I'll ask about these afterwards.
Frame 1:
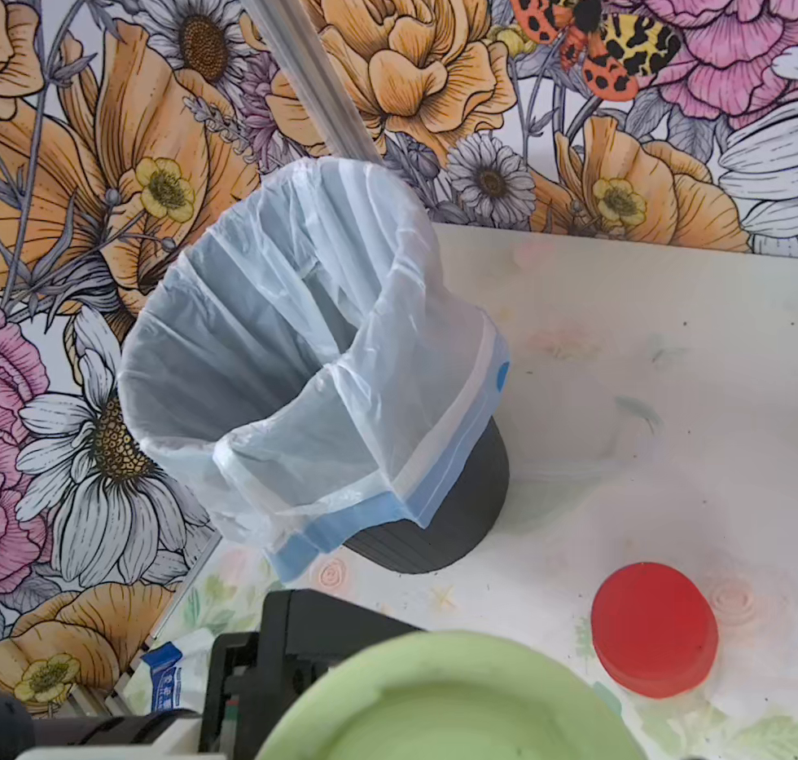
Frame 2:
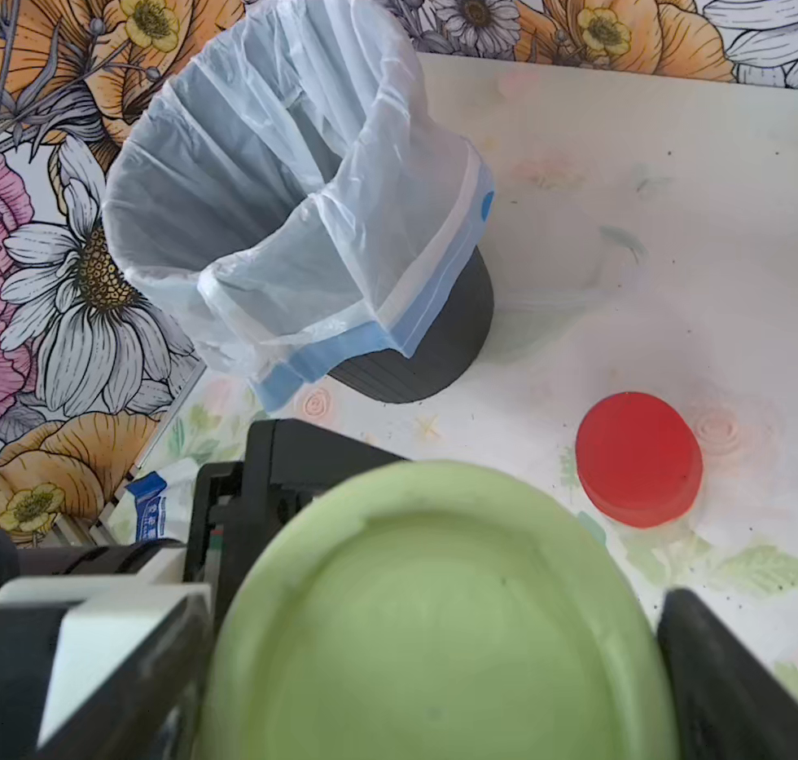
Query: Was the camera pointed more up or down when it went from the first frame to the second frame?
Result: down
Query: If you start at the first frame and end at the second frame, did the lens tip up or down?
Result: down
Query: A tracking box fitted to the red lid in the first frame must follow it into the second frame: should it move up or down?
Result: up
